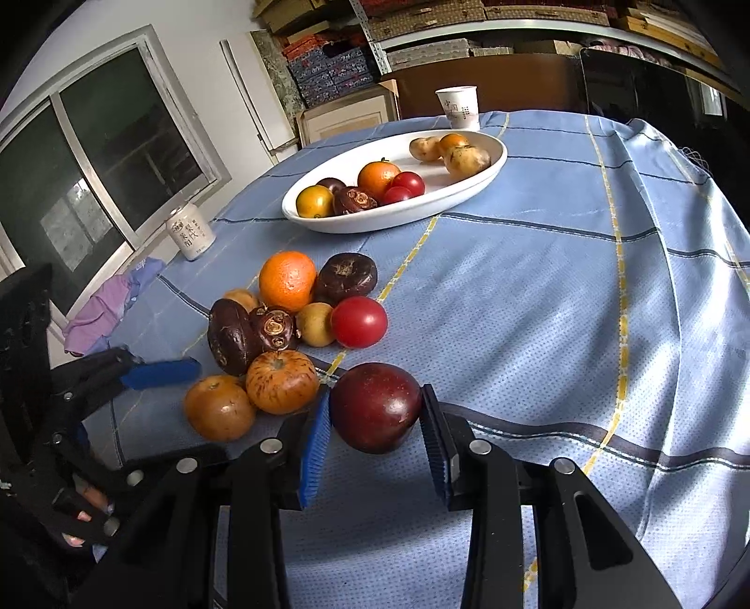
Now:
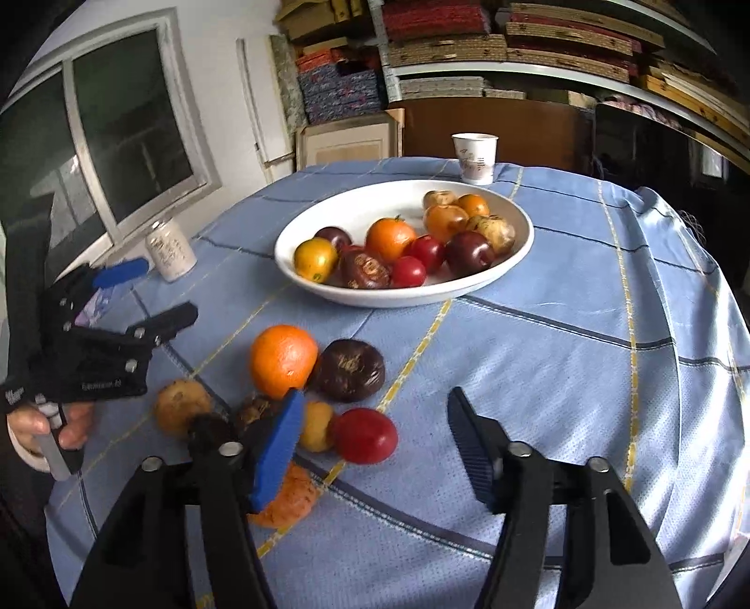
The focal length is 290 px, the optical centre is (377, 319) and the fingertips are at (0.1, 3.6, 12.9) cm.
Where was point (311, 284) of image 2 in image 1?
[311, 220]
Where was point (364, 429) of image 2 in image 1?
[357, 312]
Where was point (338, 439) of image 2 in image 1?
[336, 330]
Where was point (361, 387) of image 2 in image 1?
[355, 286]
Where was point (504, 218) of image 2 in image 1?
[478, 146]
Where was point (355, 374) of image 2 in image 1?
[349, 276]
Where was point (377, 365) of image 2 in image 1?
[368, 266]
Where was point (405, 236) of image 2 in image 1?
[391, 173]
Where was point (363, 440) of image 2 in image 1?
[355, 322]
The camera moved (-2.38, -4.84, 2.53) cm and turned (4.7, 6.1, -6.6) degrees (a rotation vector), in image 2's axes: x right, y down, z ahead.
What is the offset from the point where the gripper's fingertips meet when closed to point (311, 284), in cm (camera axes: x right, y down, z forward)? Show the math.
Match in image 1: (311, 220)
Lens distortion: too large to triangulate
Depth ≈ 20.9 cm
Right of the camera = (x − centre x) × depth ÷ focal length = (311 − 377) × 20.9 ÷ 290 = -4.8 cm
Down from the camera = (y − centre y) × depth ÷ focal length = (284 − 319) × 20.9 ÷ 290 = -2.5 cm
From the fingertips = (right, down, depth) − fingertips = (-4.8, -2.5, 20.9) − (0.1, 3.6, 12.9) = (-4.9, -6.1, 8.0) cm
Between the fingers? no
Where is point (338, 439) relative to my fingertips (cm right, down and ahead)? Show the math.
Match in image 1: (336, 330)
Lens distortion: too large to triangulate
Depth ≈ 13.7 cm
Right of the camera ≈ -2.0 cm
Down from the camera ≈ 6.1 cm
From the fingertips = (right, down, depth) − fingertips = (-2.0, 6.1, 13.7) − (0.1, 3.6, 12.9) = (-2.1, 2.5, 0.8) cm
Between the fingers? no
